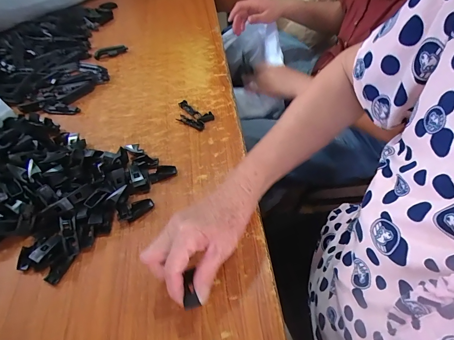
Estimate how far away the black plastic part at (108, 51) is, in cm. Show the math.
Edges: (93, 55), (128, 48)
Real size ≈ 7.8 cm
Size in the image = √((128 − 93)² + (55 − 48)²) = 36 px
Focal length ≈ 300 px
Distance from the camera = focal length × real size / size in the image = 300 × 7.8 / 36 = 65.0 cm
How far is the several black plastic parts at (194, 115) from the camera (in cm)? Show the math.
Edges: (178, 104), (214, 120)
Real size ≈ 7.0 cm
Size in the image = √((214 − 178)² + (120 − 104)²) = 39 px
Distance from the camera = focal length × real size / size in the image = 300 × 7.0 / 39 = 53.8 cm
